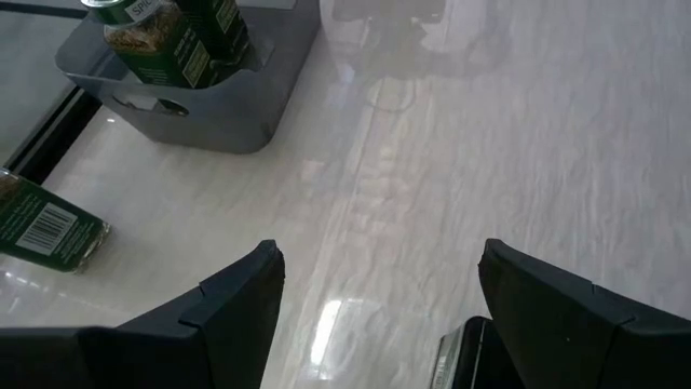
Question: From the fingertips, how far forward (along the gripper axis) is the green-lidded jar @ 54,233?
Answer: 102 mm

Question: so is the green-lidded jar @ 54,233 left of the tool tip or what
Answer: yep

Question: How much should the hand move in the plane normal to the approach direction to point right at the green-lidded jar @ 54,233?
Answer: left by 198 mm; down by 41 mm

